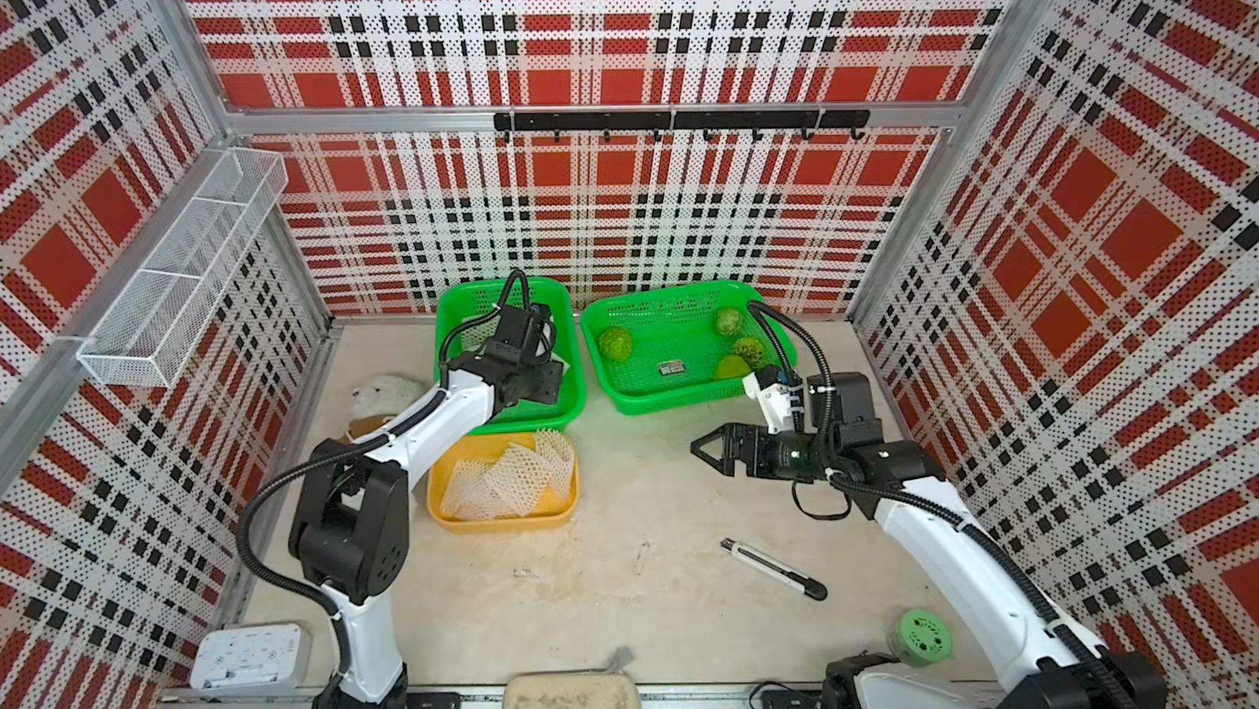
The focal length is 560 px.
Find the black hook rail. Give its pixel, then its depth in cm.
(853, 121), 90.0 cm
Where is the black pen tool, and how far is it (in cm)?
(791, 575), 86.8 cm
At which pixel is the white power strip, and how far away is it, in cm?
(272, 657), 76.8 cm
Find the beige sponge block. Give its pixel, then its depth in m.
(550, 706), 0.726 m
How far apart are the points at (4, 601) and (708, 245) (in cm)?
115.4
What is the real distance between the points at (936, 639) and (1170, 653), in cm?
22.7
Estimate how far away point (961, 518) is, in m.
0.49
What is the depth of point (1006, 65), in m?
0.84
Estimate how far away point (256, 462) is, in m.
1.02
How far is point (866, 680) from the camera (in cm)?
63.4
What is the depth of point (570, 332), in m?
1.09
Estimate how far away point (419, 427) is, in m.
0.56
